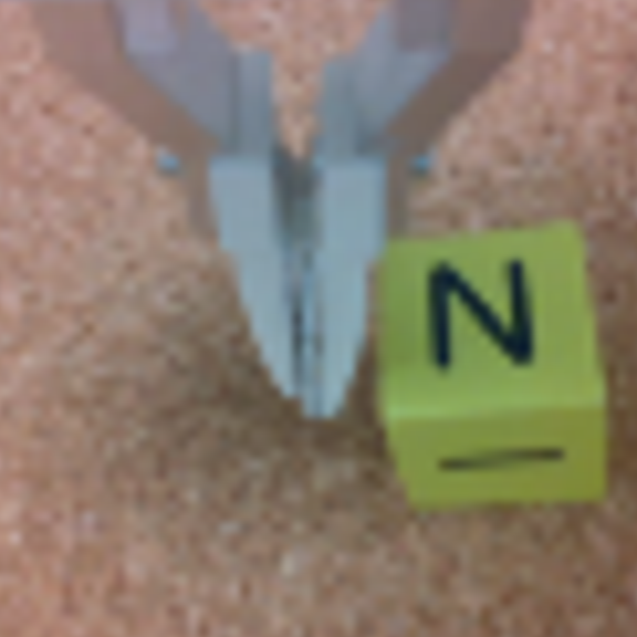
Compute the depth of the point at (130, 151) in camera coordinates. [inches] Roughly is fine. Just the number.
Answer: 10
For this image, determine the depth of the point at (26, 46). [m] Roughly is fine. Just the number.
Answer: 0.29
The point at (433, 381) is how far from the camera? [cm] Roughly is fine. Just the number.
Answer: 17
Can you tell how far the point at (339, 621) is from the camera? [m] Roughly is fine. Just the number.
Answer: 0.19
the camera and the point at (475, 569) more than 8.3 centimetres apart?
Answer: yes
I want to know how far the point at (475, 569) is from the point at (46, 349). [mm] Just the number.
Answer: 102
